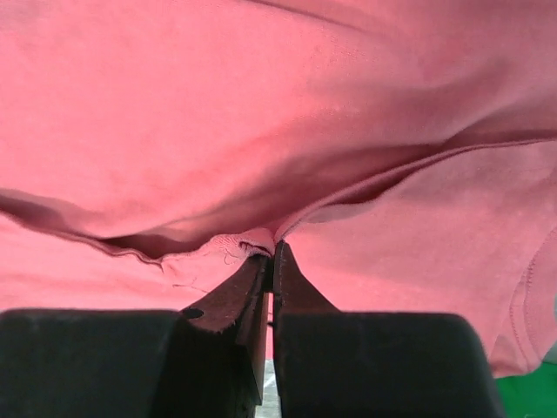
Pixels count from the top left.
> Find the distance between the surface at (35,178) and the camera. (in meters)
Looks like 0.189 meters.
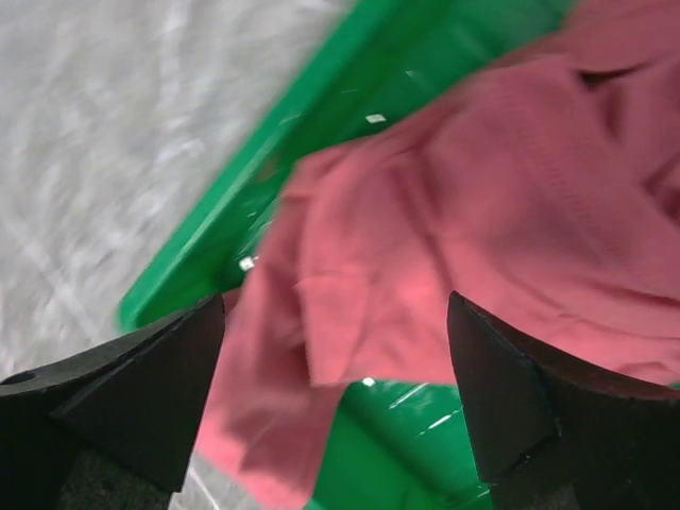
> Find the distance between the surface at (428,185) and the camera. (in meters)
Looks like 0.162 meters.
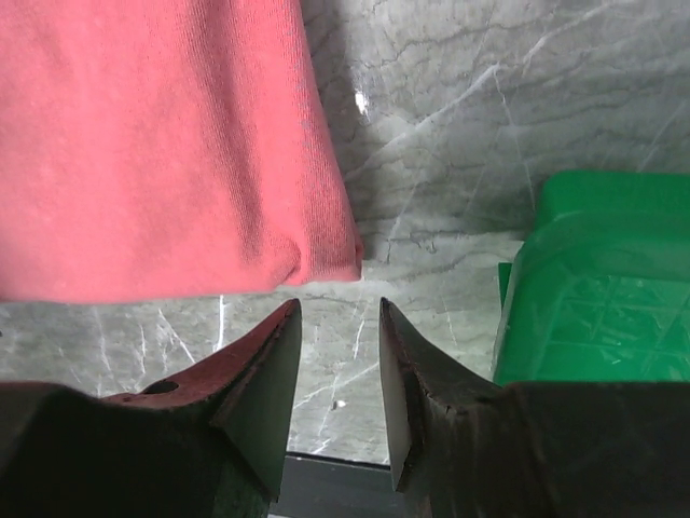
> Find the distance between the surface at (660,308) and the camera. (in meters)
Looks like 0.168 meters.
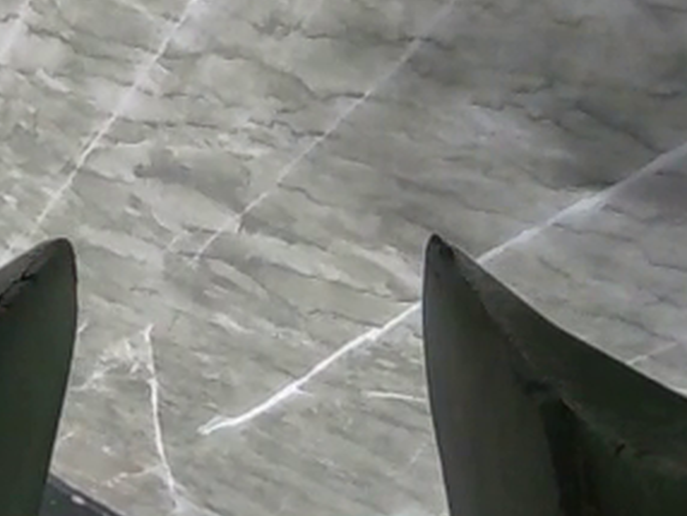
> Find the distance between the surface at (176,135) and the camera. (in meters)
Looks like 0.197 meters.
